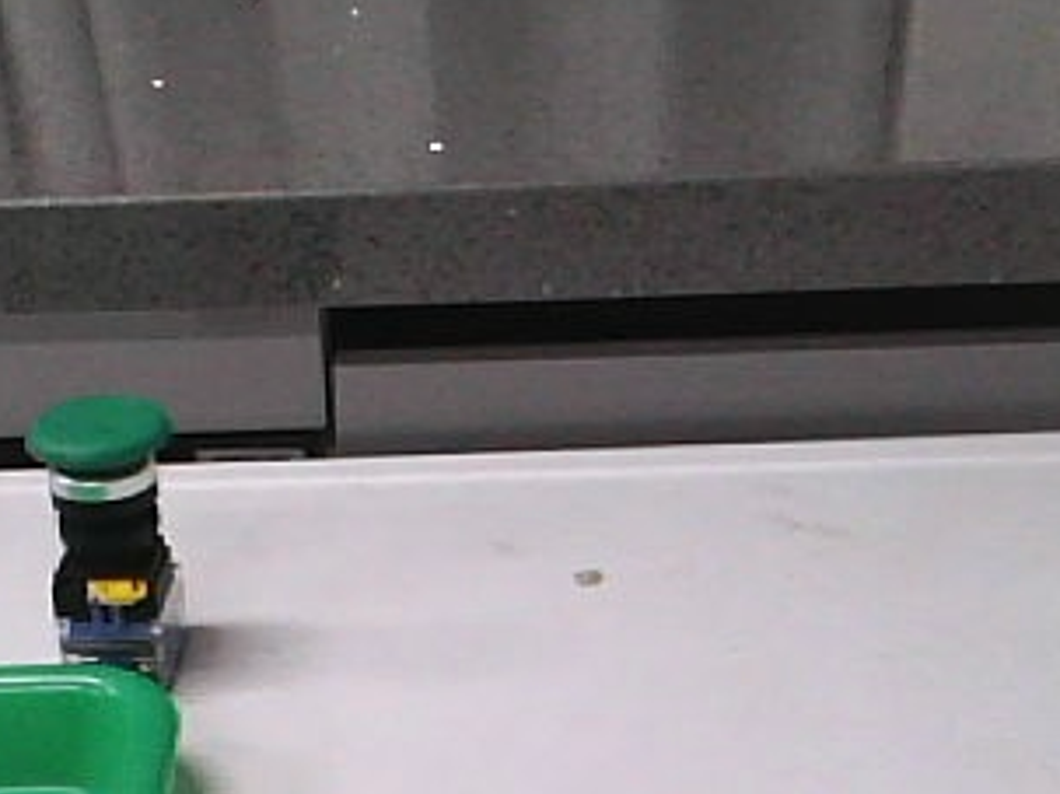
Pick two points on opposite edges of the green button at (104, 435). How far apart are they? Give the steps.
Actual size ≈ 3.7 cm
Opposite edges: (29, 435), (169, 435)
Size in pixels = 169 - 29 = 140 px
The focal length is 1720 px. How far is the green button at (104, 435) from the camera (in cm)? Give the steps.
Distance = focal length × actual size / size in pixels = 1720 × 3.7 / 140 = 45.5 cm
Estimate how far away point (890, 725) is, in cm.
44.7
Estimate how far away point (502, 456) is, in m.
0.604
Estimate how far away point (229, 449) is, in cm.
62.4
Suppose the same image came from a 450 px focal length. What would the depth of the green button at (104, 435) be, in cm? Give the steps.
Distance = focal length × actual size / size in pixels = 450 × 3.7 / 140 = 11.9 cm
